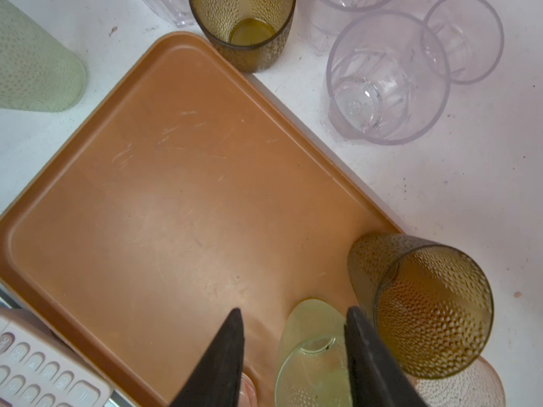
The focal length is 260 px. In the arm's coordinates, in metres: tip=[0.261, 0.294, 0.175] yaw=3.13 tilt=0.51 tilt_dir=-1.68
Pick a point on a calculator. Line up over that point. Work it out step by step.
Calculator: at (0, 363)
Going straight down, the gripper lands at: (279, 235)
Gap right in the picture: about -0.231 m
Gap up in the picture: about -0.091 m
Picture right, in the arm's axes = (cos(yaw), sin(yaw)) = (cos(3.13), sin(3.13)) = (-1.000, 0.012)
Picture up, in the arm's axes = (-sin(yaw), cos(yaw)) = (-0.012, -1.000)
Move = gap right * picture right + gap up * picture up = -0.231 * (-1.000, 0.012) + (-0.091) * (-0.012, -1.000) = (0.232, 0.088) m
Target = tip + move = (0.261, 0.294) + (0.232, 0.088) = (0.493, 0.382) m
Distance to move = sqrt(0.232^2 + 0.088^2) = 0.248 m
Lined up before moving (within 0.02 m)? 0.248 >= 0.02, so no
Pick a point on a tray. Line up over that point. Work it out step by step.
Tray: at (186, 214)
Going straight down, the gripper lands at: (279, 235)
Gap right in the picture: about -0.087 m
Gap up in the picture: about 0.020 m
Picture right, in the arm's axes = (cos(yaw), sin(yaw)) = (cos(3.13), sin(3.13)) = (-1.000, 0.012)
Picture up, in the arm's axes = (-sin(yaw), cos(yaw)) = (-0.012, -1.000)
Move = gap right * picture right + gap up * picture up = -0.087 * (-1.000, 0.012) + 0.020 * (-0.012, -1.000) = (0.087, -0.021) m
Target = tip + move = (0.261, 0.294) + (0.087, -0.021) = (0.348, 0.273) m
Distance to move = sqrt(0.087^2 + (-0.021)^2) = 0.089 m
Lined up before moving (within 0.02 m)? 0.089 >= 0.02, so no
